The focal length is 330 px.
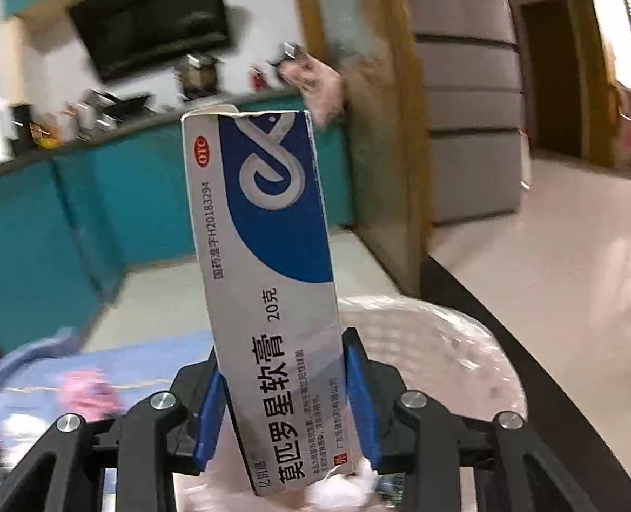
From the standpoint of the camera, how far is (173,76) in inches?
65.64

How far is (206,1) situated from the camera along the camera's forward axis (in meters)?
1.37

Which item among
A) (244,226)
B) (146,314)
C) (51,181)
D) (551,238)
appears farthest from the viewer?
(551,238)

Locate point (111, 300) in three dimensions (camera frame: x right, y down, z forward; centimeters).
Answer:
(-97.9, 22.0, 137.5)

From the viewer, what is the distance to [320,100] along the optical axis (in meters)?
1.42

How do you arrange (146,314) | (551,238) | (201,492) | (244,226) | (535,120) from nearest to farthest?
(244,226) → (201,492) → (146,314) → (551,238) → (535,120)

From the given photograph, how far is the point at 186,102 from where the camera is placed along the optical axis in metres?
1.55

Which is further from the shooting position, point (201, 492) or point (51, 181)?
point (51, 181)

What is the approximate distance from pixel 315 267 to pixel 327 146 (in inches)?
61.97

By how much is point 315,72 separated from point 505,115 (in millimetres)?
1046

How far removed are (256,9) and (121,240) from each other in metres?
1.62

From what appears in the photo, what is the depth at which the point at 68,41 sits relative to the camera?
55.21 inches

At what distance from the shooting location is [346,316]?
0.36 meters

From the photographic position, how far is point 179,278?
1539 millimetres

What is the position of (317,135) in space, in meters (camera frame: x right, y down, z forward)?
(0.015, -0.586, 1.541)

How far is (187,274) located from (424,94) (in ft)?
4.78

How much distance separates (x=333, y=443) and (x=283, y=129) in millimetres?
106

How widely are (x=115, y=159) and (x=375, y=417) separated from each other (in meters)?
1.74

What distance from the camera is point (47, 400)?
0.29m

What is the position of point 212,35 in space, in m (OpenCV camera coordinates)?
(-0.587, -1.315, 1.592)

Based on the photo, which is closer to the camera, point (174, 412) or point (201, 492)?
point (174, 412)

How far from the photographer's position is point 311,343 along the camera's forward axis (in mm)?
100

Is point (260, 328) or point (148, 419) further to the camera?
point (260, 328)
